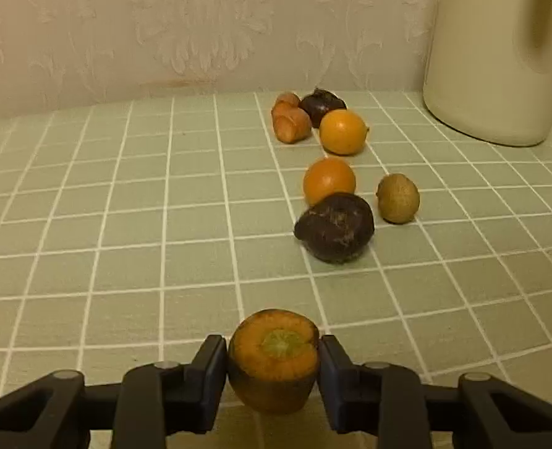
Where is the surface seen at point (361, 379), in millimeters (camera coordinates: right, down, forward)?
(21, 38, 108)

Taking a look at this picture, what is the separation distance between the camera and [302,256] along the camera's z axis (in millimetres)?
247

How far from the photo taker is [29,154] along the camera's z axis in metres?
0.331

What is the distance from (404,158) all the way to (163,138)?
186 mm

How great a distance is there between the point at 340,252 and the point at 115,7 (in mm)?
314

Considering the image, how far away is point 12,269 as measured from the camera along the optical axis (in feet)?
0.752

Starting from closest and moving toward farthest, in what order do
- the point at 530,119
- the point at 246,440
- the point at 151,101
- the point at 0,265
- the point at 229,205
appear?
the point at 246,440
the point at 0,265
the point at 229,205
the point at 530,119
the point at 151,101

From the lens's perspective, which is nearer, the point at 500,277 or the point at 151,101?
the point at 500,277

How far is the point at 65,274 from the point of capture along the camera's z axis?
0.750 ft

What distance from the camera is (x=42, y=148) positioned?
13.33 inches

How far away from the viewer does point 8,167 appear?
1.036ft

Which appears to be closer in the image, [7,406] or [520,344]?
[7,406]

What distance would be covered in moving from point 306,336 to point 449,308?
10.6 centimetres

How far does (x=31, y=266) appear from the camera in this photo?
23.2cm

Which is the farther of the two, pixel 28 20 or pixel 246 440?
pixel 28 20

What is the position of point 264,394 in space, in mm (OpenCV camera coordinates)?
(-4, 54, 139)

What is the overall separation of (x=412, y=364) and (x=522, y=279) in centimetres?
9.8

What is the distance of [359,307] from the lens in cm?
21.9

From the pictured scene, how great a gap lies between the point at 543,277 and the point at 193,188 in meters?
0.226

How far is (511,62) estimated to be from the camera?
1.047 feet

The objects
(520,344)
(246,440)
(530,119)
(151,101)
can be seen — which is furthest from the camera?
(151,101)

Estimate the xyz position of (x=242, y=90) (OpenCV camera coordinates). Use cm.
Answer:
(-3.4, -13.4, 44.7)

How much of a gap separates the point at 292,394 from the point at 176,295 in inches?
3.94
